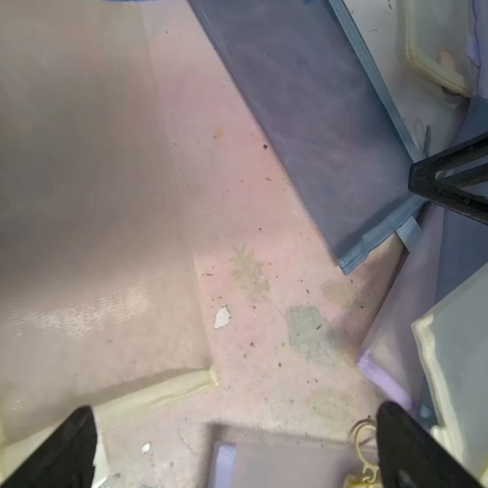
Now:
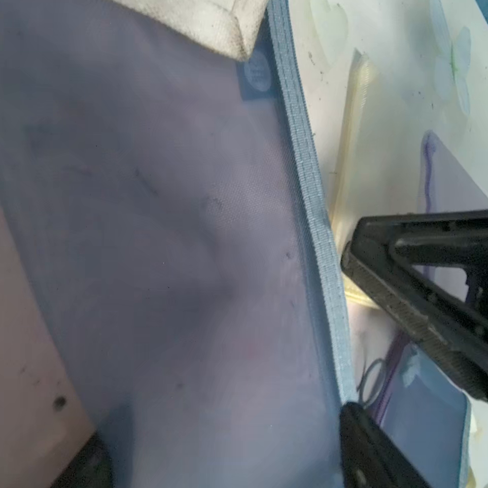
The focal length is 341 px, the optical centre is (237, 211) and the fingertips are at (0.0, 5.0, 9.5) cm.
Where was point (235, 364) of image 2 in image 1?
[340, 139]
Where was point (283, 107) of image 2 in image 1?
[327, 0]
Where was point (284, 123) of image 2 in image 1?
[330, 8]
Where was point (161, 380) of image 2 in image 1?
[300, 141]
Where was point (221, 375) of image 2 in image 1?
[329, 139]
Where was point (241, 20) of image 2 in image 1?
out of view
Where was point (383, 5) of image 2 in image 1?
out of view
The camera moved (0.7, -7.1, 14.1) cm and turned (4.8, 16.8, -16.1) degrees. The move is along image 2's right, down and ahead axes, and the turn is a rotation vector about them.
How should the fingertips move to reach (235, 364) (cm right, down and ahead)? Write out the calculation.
Same point in image 1: (340, 139)
Lens distortion: small, but non-square pixels can throw off triangulation
Depth by eye ≈ 11.8 cm
Right of the camera ≈ -0.1 cm
Down from the camera ≈ 5.0 cm
Offset = (right, down, depth) − fingertips = (-0.1, 5.0, 11.8) − (0.0, 5.0, 9.5) = (-0.1, 0.0, 2.3) cm
Between the fingers? no
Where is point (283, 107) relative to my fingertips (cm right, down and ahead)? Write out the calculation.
Same point in image 1: (327, 0)
Lens distortion: small, but non-square pixels can throw off triangulation
Depth by eye ≈ 13.3 cm
Right of the camera ≈ 1.8 cm
Down from the camera ≈ -3.8 cm
Offset = (right, down, depth) − fingertips = (1.8, -3.8, 13.3) − (0.0, 5.0, 9.5) = (1.8, -8.8, 3.8) cm
Between the fingers? no
